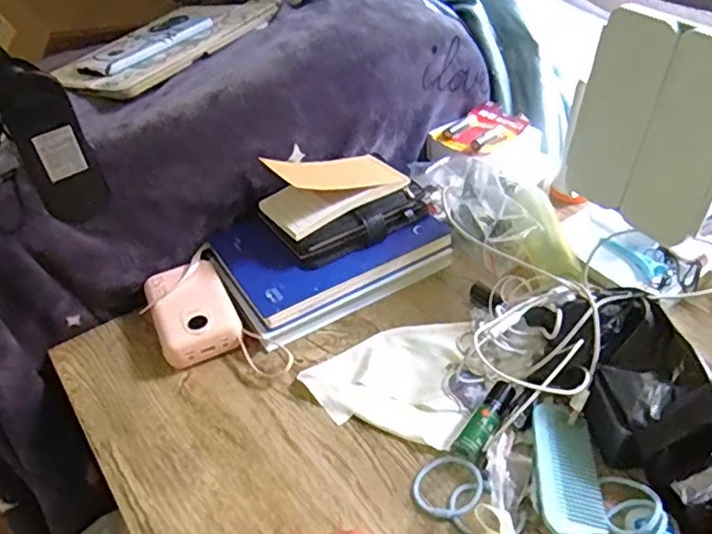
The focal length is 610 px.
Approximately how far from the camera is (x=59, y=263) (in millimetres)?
532

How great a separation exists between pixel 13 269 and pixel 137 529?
0.779 feet

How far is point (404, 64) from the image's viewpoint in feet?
2.214

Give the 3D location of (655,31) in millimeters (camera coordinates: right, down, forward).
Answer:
(235, -184, 469)

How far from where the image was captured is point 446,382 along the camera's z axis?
506mm

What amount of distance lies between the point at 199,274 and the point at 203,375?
101 mm

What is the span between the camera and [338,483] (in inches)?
17.66

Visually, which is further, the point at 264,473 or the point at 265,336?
the point at 265,336

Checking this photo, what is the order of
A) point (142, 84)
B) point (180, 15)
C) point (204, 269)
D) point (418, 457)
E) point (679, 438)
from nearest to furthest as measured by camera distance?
point (679, 438) → point (418, 457) → point (204, 269) → point (142, 84) → point (180, 15)

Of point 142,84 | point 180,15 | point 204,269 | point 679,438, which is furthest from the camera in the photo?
point 180,15

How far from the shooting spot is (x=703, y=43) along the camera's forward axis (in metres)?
0.441

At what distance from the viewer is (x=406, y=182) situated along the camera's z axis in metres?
0.608

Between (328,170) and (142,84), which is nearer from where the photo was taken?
(328,170)

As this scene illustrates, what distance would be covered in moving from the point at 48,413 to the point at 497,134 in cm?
56.6

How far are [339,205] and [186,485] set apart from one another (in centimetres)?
27.8

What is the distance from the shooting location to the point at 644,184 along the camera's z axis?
0.522 metres

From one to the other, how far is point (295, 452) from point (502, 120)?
1.609ft

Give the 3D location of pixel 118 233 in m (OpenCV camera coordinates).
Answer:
(-0.216, -0.031, 0.557)

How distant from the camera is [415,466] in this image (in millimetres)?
455

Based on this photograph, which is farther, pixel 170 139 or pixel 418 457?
pixel 170 139

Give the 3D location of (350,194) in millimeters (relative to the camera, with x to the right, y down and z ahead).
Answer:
(-5, -70, 582)

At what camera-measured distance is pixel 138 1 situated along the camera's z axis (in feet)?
4.069

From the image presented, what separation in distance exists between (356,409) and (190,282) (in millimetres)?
203
